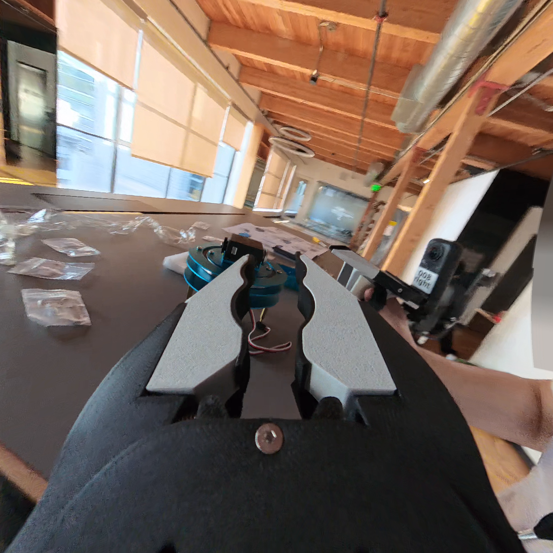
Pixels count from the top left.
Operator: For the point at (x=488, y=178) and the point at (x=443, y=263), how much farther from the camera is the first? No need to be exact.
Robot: roughly 396 cm
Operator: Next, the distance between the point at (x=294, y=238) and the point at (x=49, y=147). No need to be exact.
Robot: roughly 299 cm
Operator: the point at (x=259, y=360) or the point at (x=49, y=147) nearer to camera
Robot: the point at (x=259, y=360)
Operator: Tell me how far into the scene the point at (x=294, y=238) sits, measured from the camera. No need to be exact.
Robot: roughly 99 cm
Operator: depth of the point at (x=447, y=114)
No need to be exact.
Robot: roughly 296 cm
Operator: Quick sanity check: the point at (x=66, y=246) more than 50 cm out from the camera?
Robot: no
